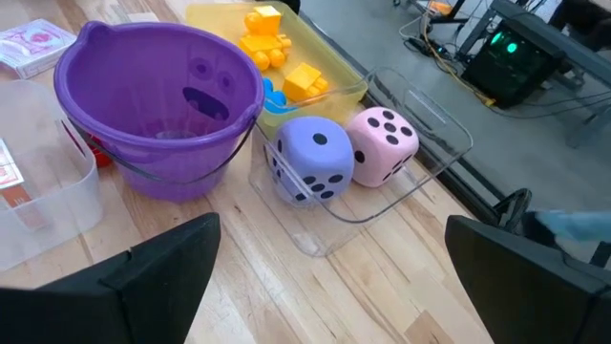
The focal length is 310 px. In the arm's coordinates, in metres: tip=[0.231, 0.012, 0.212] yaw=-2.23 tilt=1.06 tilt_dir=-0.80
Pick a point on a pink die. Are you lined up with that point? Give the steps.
Pink die: at (382, 143)
Spot straight below the gripper: below the image
Gap right in the image ≈ 0.124 m
Gap up in the image ≈ 0.212 m
Image right, in the arm's axes = (cos(yaw), sin(yaw)) = (cos(-2.23), sin(-2.23)) = (-0.612, -0.790)
Image up, in the arm's axes = (-sin(yaw), cos(yaw)) = (0.790, -0.612)
Move = gap right × image right + gap up × image up = 0.124 × (-0.612, -0.790) + 0.212 × (0.790, -0.612) = (0.092, -0.228) m
New position = tip + move = (0.231, 0.012) + (0.092, -0.228) = (0.323, -0.216) m
Length of the move = √(0.092² + (-0.228)²) = 0.246 m
Lined up (within 0.02 m)? 0.246 ≥ 0.02, so no
